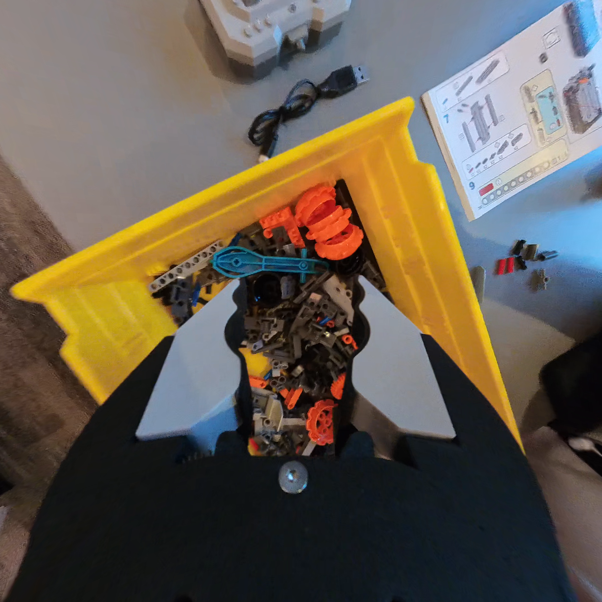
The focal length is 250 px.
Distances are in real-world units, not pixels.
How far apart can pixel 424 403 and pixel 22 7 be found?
336 millimetres

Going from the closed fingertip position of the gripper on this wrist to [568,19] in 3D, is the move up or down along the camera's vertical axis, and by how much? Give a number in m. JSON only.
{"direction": "up", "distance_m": 0.223}

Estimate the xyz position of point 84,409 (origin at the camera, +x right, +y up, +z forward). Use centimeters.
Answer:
(-79.1, -39.5, 92.1)

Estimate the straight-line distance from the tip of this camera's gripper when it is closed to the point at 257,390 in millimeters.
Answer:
141

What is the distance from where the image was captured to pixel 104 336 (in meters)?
0.147

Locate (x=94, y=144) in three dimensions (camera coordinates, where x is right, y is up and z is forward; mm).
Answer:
(-158, 120, 193)

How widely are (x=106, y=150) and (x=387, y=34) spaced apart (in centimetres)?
24.7

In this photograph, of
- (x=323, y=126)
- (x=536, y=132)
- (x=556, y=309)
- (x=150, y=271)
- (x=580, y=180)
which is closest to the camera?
(x=150, y=271)

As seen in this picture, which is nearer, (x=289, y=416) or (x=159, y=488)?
(x=159, y=488)

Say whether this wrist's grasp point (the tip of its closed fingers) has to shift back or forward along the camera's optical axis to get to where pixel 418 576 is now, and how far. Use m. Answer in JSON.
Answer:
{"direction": "back", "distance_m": 0.114}

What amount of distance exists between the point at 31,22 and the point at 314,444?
1.273ft

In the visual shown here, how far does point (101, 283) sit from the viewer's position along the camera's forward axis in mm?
162

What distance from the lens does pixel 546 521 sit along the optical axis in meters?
0.047

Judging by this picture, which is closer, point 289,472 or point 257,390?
point 289,472

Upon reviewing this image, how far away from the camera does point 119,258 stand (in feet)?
0.453

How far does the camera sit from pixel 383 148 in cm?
15.1

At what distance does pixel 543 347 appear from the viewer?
299 millimetres

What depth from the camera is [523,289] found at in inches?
10.99

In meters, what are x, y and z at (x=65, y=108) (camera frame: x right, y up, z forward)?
(-0.174, 0.142, 0.186)

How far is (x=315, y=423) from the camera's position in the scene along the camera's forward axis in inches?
9.15

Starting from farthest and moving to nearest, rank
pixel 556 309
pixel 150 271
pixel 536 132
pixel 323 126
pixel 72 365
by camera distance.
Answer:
pixel 556 309, pixel 536 132, pixel 323 126, pixel 150 271, pixel 72 365

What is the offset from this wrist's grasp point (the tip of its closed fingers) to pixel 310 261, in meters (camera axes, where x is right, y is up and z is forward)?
(0.009, 0.018, 0.057)

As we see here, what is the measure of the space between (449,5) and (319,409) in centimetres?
36.8

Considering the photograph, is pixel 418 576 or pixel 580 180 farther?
pixel 580 180

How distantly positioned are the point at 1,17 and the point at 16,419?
123.9 cm

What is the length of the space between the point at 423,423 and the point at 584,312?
15.13 inches

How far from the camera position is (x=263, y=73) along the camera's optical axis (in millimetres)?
197
